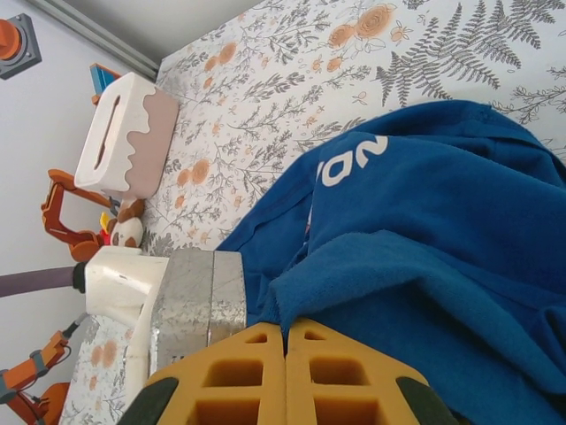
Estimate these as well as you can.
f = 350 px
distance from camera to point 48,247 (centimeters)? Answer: 61.9 centimeters.
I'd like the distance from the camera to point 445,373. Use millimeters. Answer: 137 millimeters.
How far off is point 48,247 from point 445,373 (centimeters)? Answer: 68.5 centimeters.
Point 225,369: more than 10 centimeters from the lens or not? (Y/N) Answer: N.
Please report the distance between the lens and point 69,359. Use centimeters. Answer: 63.8 centimeters.
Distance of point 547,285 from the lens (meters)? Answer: 0.174 meters.
